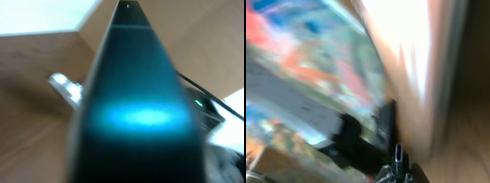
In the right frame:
How distant is the spot at (x=296, y=147) from the spot at (x=482, y=140) in centimeters? A rough figure will do.
=> 138 centimeters
Determine whether the spot at (x=371, y=96) or the spot at (x=296, y=147) is closer to the camera.
=> the spot at (x=371, y=96)
The spot at (x=247, y=147) closer than 400 centimeters to the lens?
=> yep
Tell me whether the spot at (x=261, y=27) is closer to the camera than the spot at (x=458, y=90).
=> nope
How far from the spot at (x=261, y=27) is the spot at (x=247, y=147) in centimeters? A rough figure will do.
=> 95 centimeters
